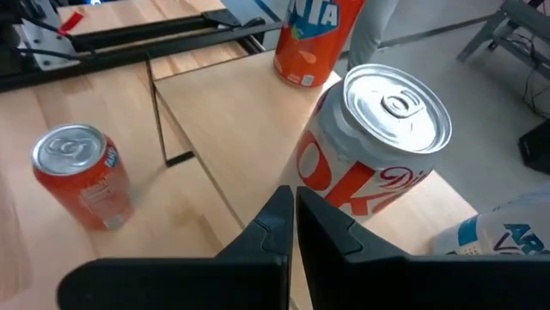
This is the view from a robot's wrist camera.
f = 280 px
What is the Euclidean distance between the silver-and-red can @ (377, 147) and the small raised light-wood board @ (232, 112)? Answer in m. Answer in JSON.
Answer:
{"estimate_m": 0.162}
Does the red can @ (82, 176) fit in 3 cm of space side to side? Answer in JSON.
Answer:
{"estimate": false}
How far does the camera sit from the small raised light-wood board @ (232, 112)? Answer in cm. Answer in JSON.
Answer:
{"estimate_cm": 26.6}
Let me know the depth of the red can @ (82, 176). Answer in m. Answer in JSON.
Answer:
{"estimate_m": 0.230}
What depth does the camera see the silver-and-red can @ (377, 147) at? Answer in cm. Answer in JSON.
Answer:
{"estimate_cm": 13.6}
